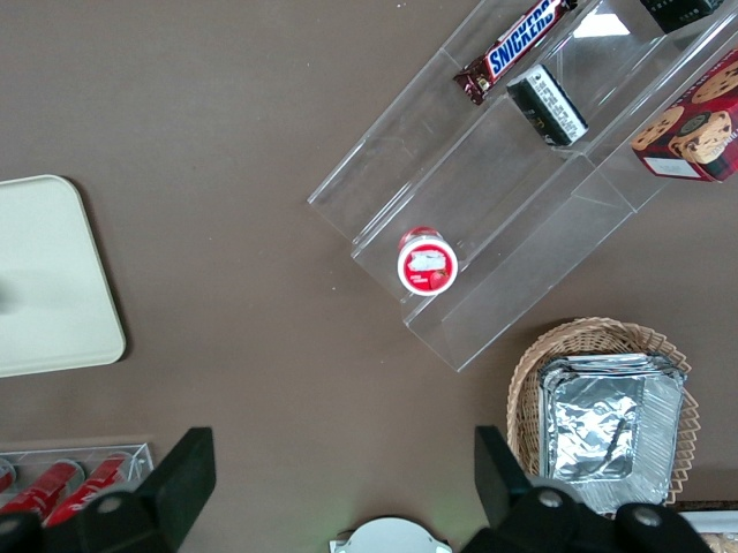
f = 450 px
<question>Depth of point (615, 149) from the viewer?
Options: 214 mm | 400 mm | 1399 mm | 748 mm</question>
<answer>400 mm</answer>
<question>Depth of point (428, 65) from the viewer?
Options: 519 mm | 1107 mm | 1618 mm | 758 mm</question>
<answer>519 mm</answer>
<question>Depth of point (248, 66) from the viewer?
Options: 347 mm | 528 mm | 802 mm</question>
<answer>528 mm</answer>
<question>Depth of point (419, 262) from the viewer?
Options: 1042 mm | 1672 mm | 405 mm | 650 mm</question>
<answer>405 mm</answer>
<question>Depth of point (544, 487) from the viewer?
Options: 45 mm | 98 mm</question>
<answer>98 mm</answer>
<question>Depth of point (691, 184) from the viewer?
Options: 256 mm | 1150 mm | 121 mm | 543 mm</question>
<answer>543 mm</answer>
